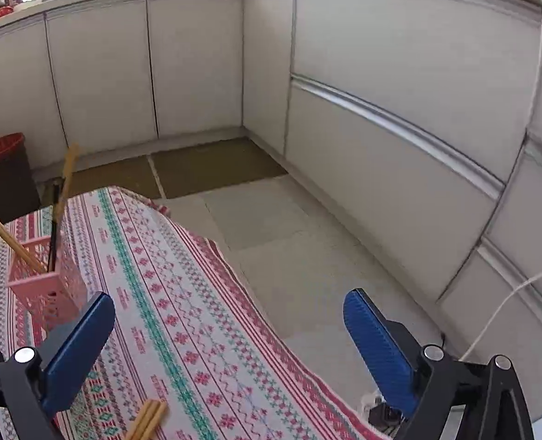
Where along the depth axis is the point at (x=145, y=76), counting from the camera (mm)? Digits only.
955
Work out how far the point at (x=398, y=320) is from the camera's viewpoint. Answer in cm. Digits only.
64.6
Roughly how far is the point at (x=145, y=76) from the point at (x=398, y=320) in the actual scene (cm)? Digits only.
120.1
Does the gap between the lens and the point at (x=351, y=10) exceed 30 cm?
Yep
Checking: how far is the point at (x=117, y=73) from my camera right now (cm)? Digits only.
88.7
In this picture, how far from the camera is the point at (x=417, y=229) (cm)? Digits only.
59.9
